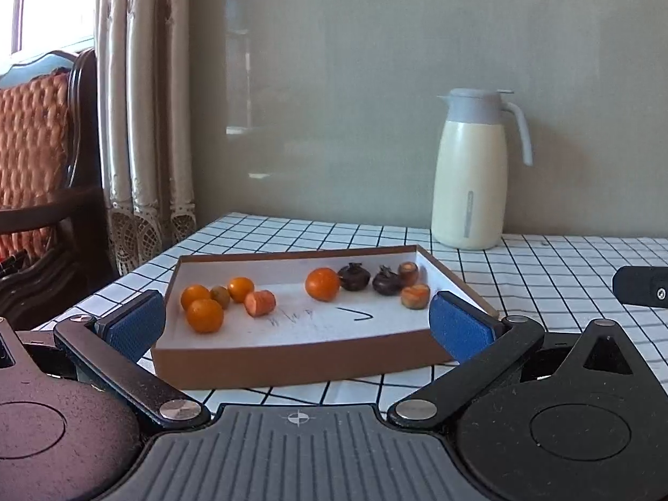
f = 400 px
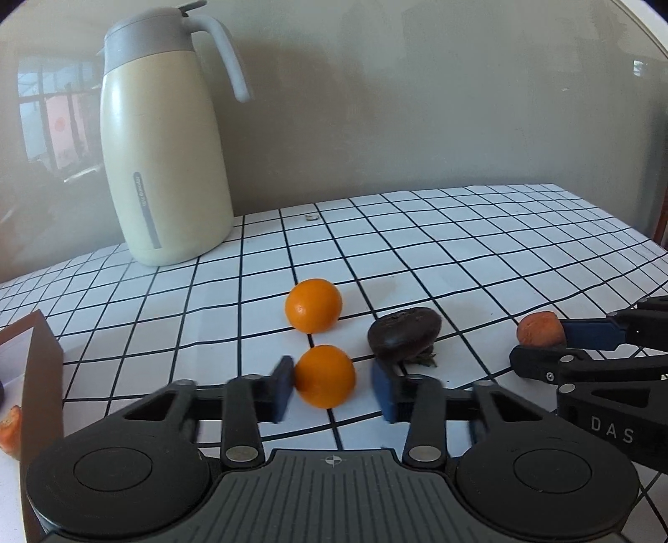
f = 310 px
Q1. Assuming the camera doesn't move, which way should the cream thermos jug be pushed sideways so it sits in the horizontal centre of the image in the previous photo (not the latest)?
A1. left

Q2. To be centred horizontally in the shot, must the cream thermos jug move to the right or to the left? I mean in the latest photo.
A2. right

